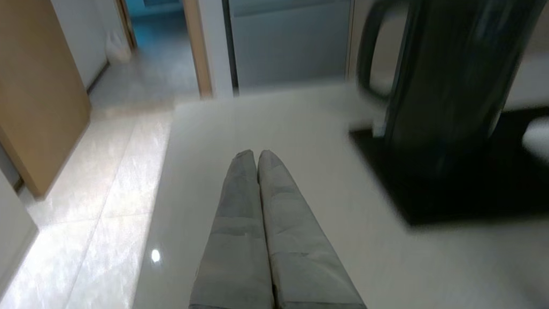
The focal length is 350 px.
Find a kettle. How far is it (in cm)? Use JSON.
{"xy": [471, 21], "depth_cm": 39.8}
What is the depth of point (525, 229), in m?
0.441
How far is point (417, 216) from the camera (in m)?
0.470
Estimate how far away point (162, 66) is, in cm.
409.1
